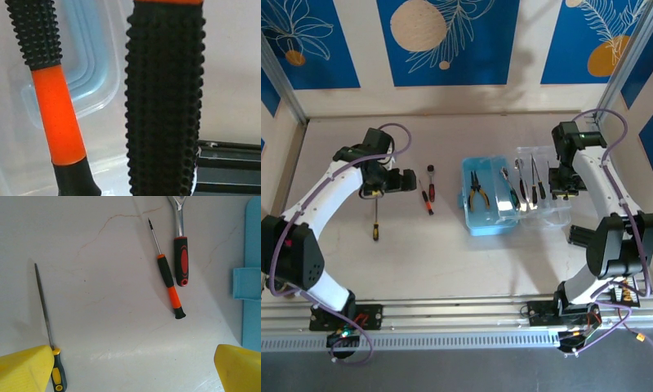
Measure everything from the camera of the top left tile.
### What is the depth value of the surface at (95, 176)? Give it in mm.
240

### Which has the larger distance to the camera, the lid @ (102, 29) or the held screwdriver @ (164, 136)?
lid

### Check whether the distance from the camera to the surface at (162, 117) exceeds 90 millimeters. (yes/no)
No

### What's the range from the camera to the surface at (33, 137)? Give it in mm.
227

### What's the additional depth of the surface at (228, 153) compared with the surface at (173, 188)? Give it in mm.
169

### Not the pixel distance, the real one: how far is the held screwdriver @ (164, 136) from the surface at (237, 154)? Give it in mm.
190

### Is the gap between the camera and the surface at (237, 154) smaller than 500 millimeters? (yes/no)
Yes

### How far off is the lid @ (102, 29) from the surface at (228, 153)? Give it in mm.
125

